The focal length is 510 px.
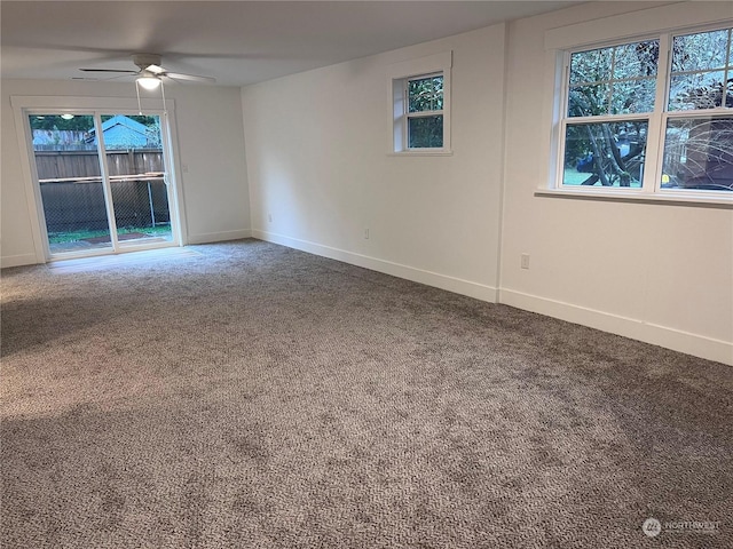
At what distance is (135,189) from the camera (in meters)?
7.41

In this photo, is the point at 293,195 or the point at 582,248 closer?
the point at 582,248

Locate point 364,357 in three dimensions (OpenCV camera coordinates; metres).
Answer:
(-0.01, 0.56, 3.42)

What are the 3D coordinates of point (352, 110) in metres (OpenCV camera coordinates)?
(-0.16, -1.86, 5.73)

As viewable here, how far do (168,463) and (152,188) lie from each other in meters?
6.11

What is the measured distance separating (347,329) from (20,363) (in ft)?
7.48

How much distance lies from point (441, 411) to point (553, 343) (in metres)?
1.31

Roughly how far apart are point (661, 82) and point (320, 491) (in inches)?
127

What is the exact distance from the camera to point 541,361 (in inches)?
130

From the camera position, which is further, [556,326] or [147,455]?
[556,326]

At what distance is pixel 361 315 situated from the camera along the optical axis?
430 cm

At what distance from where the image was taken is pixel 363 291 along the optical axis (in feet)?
16.5

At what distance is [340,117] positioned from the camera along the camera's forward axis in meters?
5.93

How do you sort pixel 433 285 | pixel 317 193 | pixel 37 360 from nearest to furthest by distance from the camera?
pixel 37 360 < pixel 433 285 < pixel 317 193

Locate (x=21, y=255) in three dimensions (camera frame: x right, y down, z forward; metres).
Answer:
(-4.49, -0.25, 6.59)

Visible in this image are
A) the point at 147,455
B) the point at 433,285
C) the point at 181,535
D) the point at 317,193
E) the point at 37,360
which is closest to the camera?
the point at 181,535

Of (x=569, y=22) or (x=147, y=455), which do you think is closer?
(x=147, y=455)

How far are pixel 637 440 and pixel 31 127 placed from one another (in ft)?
24.5

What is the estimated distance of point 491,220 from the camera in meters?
4.44

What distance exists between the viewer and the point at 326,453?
2.35 metres

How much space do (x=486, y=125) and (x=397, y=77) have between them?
4.07ft

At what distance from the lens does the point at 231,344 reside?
12.2ft

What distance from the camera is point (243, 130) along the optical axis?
25.9 ft
